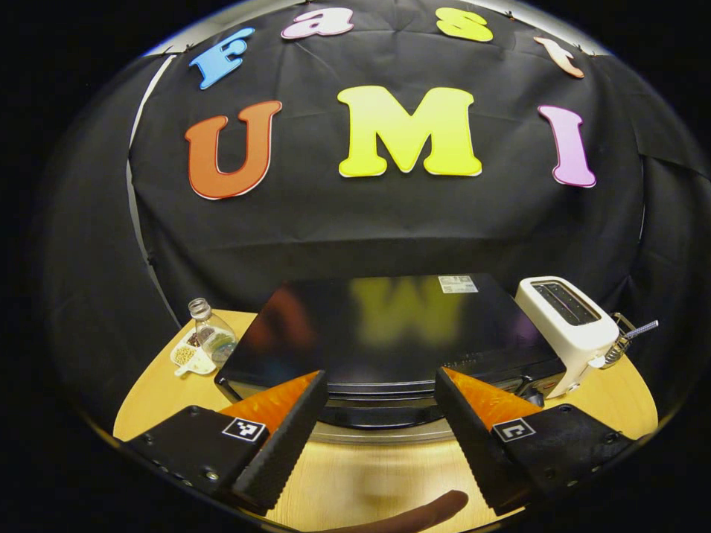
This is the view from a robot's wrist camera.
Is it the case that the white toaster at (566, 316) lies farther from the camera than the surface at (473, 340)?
Yes.

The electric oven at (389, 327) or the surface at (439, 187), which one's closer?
The electric oven at (389, 327) is nearer the lens.

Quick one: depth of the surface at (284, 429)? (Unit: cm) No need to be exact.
Approximately 7 cm.

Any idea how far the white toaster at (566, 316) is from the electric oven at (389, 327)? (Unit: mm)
Roughly 248 mm in a straight line.

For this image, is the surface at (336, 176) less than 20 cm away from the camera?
No.

